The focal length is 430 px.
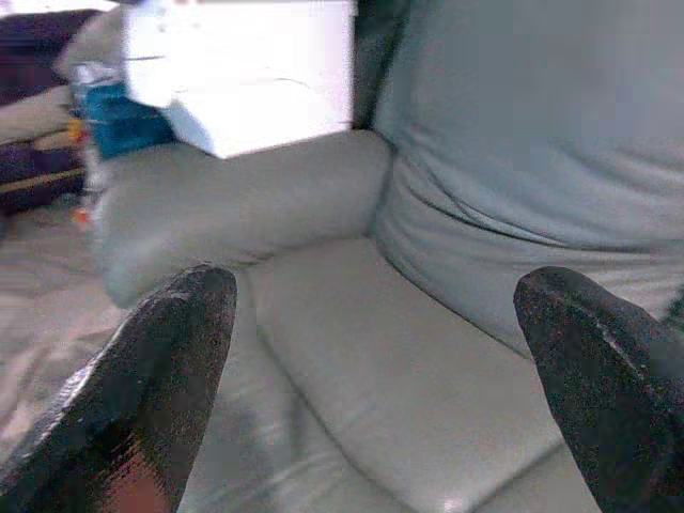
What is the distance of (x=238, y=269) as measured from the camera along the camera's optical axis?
0.81m

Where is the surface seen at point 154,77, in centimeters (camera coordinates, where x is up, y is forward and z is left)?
(33.8, 84.1, 36.9)

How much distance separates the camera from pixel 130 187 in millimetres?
837

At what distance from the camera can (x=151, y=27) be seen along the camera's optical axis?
808mm

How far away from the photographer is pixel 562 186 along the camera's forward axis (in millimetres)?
573

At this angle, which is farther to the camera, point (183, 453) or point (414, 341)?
point (414, 341)

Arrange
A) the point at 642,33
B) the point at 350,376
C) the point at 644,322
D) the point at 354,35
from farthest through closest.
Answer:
the point at 354,35, the point at 350,376, the point at 642,33, the point at 644,322

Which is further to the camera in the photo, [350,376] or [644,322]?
[350,376]

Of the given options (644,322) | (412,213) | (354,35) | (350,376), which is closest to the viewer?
(644,322)

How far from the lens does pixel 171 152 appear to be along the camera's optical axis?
96.7cm

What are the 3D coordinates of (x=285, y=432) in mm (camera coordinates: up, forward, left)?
(-219, 532, 72)

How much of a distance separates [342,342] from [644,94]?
487mm

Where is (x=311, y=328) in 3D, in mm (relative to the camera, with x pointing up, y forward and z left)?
(-118, 680, 52)

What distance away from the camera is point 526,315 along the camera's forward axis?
9.9 centimetres

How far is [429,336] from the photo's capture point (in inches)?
26.08

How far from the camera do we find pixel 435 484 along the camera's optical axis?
47.7cm

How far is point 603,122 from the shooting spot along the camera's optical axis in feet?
1.71

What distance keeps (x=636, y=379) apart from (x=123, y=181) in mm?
952

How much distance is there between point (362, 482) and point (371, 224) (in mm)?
546

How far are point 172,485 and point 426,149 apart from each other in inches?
28.93

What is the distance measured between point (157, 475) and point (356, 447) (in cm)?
50.5

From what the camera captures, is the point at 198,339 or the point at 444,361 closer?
the point at 198,339

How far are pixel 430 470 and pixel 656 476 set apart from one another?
1.580 ft
